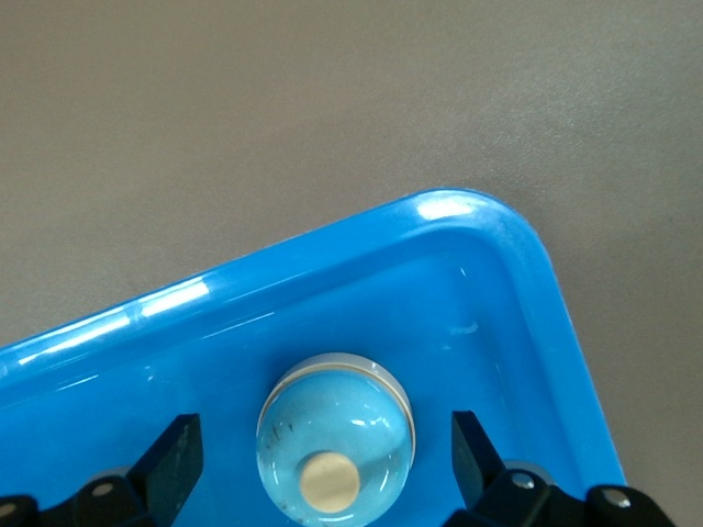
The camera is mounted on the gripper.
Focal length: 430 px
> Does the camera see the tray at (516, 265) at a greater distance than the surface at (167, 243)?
No.
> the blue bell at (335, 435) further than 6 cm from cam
Yes.
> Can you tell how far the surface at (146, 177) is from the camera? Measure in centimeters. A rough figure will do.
18 cm.
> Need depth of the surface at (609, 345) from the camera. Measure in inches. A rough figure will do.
7 in.
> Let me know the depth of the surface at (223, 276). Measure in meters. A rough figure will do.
0.15 m.
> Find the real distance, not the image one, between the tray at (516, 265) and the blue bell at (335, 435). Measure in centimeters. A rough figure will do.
9 cm.
